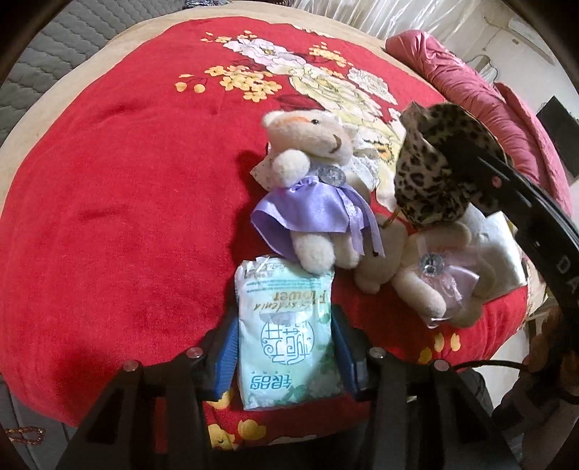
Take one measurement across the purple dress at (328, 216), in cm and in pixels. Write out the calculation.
Physical size ≈ 6.1 cm
Endpoints: (251, 223), (372, 213)
Size in the image = sqrt((372 - 251)^2 + (223 - 213)^2) = 121 px
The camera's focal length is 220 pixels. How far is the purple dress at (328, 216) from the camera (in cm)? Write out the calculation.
Distance = focal length * physical size / size in the image = 220 * 6.1 / 121 = 11.1 cm
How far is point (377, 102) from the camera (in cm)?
27.8
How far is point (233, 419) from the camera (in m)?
0.094
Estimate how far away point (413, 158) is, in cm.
9.7
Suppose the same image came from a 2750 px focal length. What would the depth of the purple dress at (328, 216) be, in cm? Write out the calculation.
Distance = focal length * physical size / size in the image = 2750 * 6.1 / 121 = 138.6 cm
